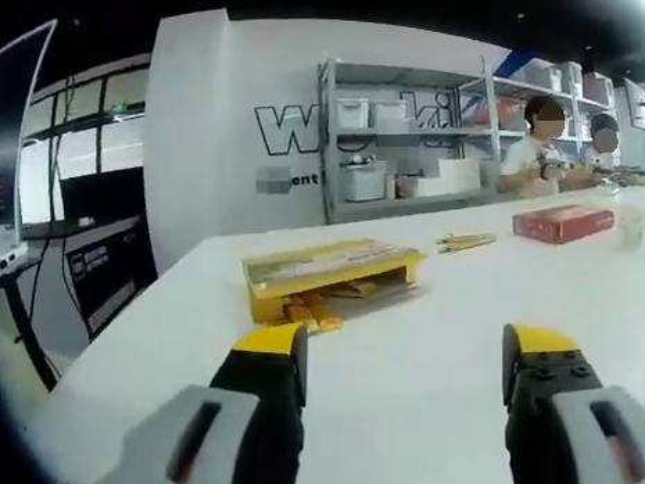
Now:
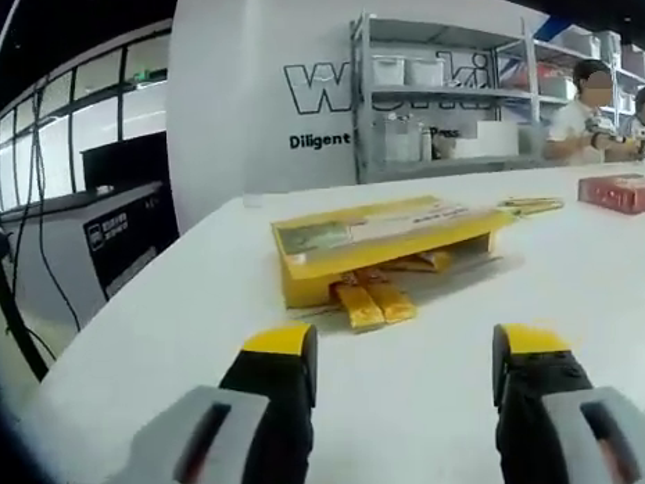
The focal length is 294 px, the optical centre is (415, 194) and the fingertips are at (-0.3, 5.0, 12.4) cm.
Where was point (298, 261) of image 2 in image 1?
[261, 287]
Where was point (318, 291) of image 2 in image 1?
[275, 310]
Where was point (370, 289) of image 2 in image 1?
[312, 310]
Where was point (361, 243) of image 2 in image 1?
[308, 274]
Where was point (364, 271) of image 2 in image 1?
[309, 295]
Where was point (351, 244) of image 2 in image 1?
[301, 275]
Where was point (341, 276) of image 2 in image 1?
[292, 299]
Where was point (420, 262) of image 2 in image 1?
[351, 290]
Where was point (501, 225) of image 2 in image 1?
[416, 261]
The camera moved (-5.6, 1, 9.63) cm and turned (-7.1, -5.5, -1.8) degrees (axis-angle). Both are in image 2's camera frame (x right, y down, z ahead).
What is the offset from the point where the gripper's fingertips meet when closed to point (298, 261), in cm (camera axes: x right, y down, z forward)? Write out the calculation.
Same point in image 1: (261, 287)
Lens distortion: too large to triangulate
Depth ≈ 21.8 cm
Right of the camera ≈ -9.3 cm
Down from the camera ≈ 5.4 cm
Offset = (right, down, depth) - fingertips = (-9.3, 5.4, 21.8) - (-0.3, 5.0, 12.4) = (-9.0, 0.4, 9.4) cm
Between the fingers? no
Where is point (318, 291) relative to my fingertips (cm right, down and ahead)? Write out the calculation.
Same point in image 1: (275, 310)
Lens distortion: too large to triangulate
Depth ≈ 23.3 cm
Right of the camera ≈ -8.4 cm
Down from the camera ≈ 8.4 cm
Offset = (right, down, depth) - fingertips = (-8.4, 8.4, 23.3) - (-0.3, 5.0, 12.4) = (-8.1, 3.4, 10.9) cm
Between the fingers? no
